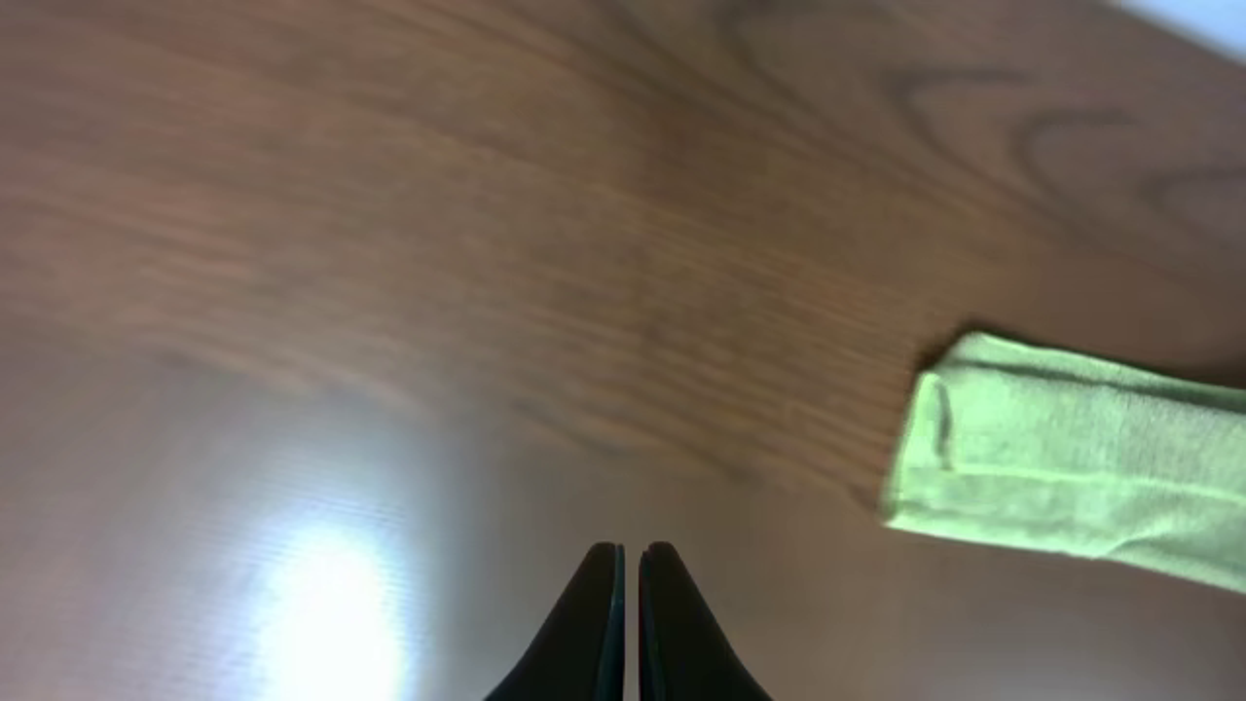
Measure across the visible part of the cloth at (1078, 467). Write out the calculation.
Actual size ≈ 12.9 cm
Edge pixels: (1063, 551), (1098, 361)
Size in the image = √((1098 − 1063)² + (551 − 361)²) = 193 px
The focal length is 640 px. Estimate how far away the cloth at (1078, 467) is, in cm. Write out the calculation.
Depth = focal length × actual size / size in the image = 640 × 12.9 / 193 = 42.8 cm
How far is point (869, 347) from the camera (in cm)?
38.0
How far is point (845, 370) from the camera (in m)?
0.38
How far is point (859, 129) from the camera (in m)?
0.37
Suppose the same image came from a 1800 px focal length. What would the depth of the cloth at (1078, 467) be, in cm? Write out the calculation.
Depth = focal length × actual size / size in the image = 1800 × 12.9 / 193 = 120.3 cm
